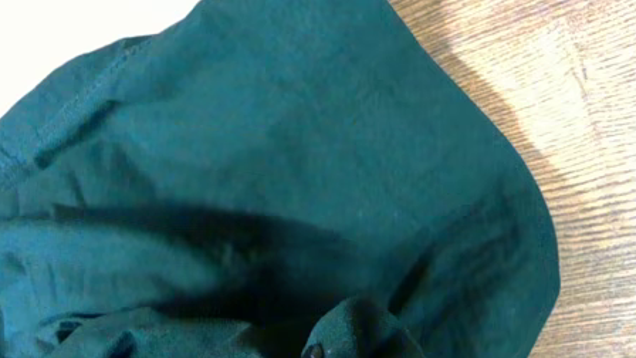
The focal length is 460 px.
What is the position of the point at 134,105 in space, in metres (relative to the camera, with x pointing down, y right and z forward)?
(-0.041, -0.103, 0.270)

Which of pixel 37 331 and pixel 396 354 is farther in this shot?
pixel 37 331

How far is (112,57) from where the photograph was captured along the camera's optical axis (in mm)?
278

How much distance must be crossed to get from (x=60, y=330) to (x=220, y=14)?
0.210 metres

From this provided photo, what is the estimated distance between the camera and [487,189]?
0.203 meters

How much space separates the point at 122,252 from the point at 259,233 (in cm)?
8.2

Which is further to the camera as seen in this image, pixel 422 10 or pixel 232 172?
pixel 232 172

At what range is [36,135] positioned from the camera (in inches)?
12.08

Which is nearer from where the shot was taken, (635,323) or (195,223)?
(635,323)

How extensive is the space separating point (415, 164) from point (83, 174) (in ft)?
0.669

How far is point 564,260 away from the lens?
0.205 m

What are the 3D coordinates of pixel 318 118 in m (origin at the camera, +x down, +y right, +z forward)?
(-0.030, 0.001, 0.232)

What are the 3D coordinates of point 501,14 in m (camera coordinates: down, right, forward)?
(-0.074, 0.083, 0.203)

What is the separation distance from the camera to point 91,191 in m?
0.287

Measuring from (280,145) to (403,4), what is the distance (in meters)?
0.092

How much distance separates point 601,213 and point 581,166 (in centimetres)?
2.3

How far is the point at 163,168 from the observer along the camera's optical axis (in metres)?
0.272

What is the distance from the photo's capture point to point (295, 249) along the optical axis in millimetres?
247

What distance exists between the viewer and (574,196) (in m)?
0.199

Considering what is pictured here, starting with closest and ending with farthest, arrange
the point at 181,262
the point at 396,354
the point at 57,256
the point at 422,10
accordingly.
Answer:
the point at 396,354, the point at 422,10, the point at 181,262, the point at 57,256

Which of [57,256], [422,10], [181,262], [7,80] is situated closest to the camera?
[422,10]

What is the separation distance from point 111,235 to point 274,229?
0.322 ft

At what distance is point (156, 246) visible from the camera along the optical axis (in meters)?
0.265
